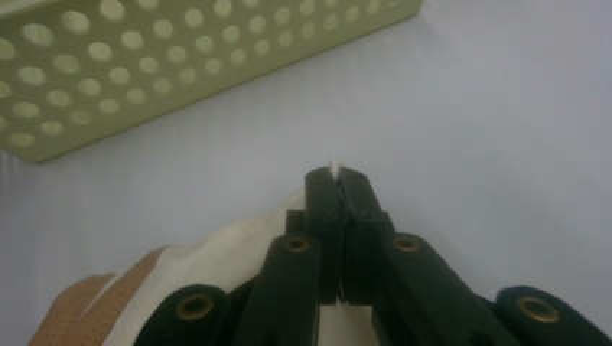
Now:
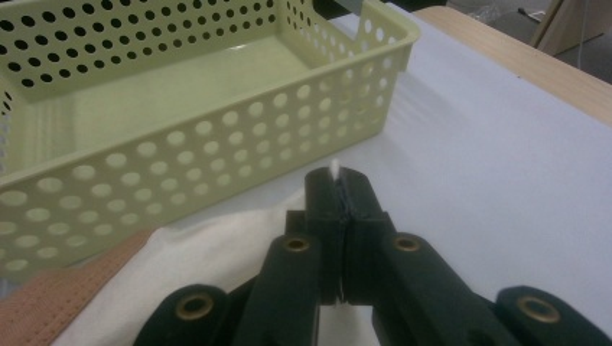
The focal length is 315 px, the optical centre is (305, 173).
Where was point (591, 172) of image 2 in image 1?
out of view
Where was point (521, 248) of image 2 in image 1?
[574, 139]
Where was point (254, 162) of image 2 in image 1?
[272, 37]
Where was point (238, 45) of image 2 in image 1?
out of view
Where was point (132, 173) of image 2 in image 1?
[133, 33]
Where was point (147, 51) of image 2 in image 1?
out of view
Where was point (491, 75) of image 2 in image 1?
out of view
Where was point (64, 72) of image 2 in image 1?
out of view
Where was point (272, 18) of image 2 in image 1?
out of view
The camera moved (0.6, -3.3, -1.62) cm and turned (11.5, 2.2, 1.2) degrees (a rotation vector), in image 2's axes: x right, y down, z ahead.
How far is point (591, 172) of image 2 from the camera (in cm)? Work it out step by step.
Match in image 1: out of view, so can't triangulate
Depth by eye ≈ 22.3 cm
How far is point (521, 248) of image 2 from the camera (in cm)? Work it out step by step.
Match in image 1: (574, 139)
Lens distortion: small
Corrected for the turn = (574, 139) rotated by (-11.5, -2.2, -1.2) degrees = (553, 197)
Parallax in y = 197 - 248 = -51 px
Pixels from centre = 197 - 173 = 24 px
Depth = (focal length × move down - pixels from centre × move ahead) / parallax = (315 × (-3.3) - 24 × (-1.62)) / (-51) = (-1039.5 - (-38.88)) / (-51) = -1000.62 / (-51) = 19.6 cm
